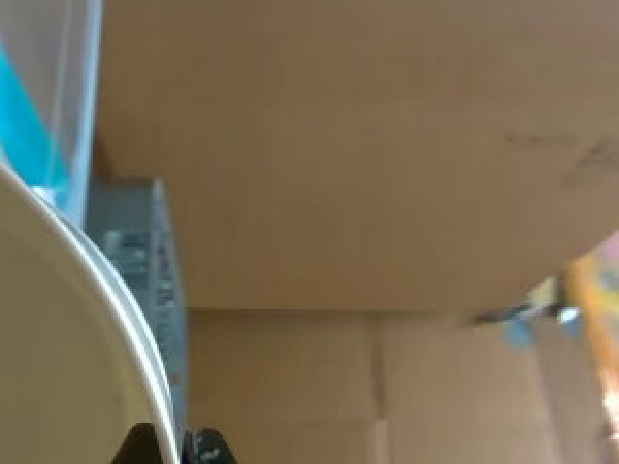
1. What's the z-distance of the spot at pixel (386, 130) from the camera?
It's about 77.1 cm away.
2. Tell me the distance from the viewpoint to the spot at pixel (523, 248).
107.0 cm or so.
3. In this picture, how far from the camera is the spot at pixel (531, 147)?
It's about 81.9 cm away.
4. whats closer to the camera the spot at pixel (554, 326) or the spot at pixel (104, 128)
The spot at pixel (104, 128) is nearer the lens.
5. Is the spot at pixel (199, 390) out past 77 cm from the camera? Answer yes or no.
Yes
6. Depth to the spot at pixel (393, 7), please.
60.1 cm from the camera.
